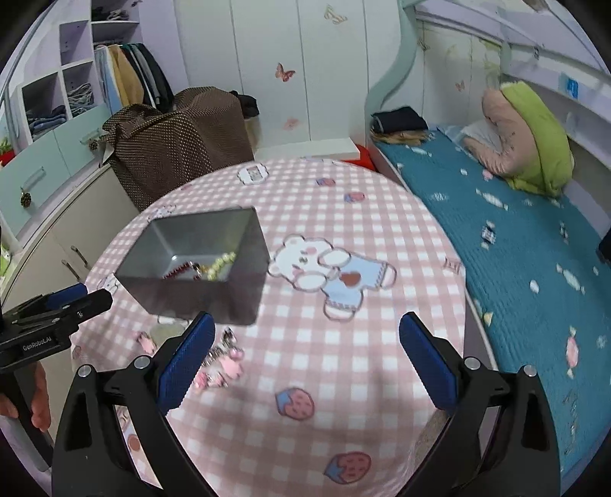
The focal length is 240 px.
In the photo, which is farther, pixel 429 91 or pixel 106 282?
pixel 429 91

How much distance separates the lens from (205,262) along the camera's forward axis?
10.82 inches

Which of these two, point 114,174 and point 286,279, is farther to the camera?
point 114,174

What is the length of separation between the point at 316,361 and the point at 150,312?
7.69 inches

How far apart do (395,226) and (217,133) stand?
2.849 ft

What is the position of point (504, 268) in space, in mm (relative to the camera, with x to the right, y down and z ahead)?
(597, 60, 519)

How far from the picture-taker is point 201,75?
1.087m

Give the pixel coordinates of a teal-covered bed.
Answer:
(515,237)

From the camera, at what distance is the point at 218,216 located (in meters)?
0.238

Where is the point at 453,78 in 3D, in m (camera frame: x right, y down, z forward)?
(1.021, -1.169, 1.059)

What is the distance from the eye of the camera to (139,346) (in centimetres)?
19.4

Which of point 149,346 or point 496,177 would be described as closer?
point 149,346

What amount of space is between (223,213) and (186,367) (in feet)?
0.605

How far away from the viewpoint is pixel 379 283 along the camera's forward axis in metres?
0.225

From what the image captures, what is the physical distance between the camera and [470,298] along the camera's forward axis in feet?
1.634

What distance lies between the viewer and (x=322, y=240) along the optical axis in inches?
11.06

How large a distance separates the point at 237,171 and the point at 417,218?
14.34 inches

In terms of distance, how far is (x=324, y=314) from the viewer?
0.208 m
